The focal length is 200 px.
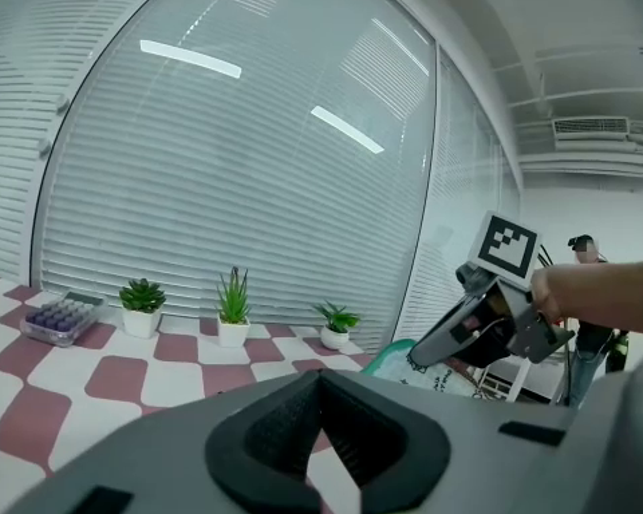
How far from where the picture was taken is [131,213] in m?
0.312

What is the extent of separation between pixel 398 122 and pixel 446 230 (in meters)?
0.534

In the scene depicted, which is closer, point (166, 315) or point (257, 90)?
point (166, 315)

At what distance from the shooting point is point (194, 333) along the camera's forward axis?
1.027ft

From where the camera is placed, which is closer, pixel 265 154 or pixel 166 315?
pixel 166 315

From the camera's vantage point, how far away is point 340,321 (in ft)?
1.317

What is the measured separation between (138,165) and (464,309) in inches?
22.94

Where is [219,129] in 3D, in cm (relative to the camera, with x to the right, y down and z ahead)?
(-22.4, -28.6, 37.8)

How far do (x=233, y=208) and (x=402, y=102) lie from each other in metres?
0.733

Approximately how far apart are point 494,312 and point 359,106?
2.152ft

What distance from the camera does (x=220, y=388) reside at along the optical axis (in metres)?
0.206

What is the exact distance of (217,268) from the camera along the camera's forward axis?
41.7 centimetres

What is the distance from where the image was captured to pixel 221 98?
367 millimetres

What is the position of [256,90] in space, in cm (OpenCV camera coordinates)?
(-15.4, -40.9, 40.2)

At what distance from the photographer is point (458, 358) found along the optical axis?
0.676 ft

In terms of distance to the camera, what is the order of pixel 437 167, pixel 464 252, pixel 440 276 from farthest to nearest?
1. pixel 464 252
2. pixel 440 276
3. pixel 437 167

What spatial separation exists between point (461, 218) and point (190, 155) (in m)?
1.183

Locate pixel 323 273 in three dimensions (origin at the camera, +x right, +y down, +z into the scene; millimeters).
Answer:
(6, 47, 558)

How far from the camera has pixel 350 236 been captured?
0.589 metres

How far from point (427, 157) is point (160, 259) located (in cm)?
96.2

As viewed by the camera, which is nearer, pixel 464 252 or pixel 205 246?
pixel 205 246

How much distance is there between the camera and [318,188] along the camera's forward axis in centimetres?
51.9

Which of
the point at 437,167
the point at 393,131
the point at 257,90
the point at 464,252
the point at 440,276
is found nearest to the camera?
the point at 257,90
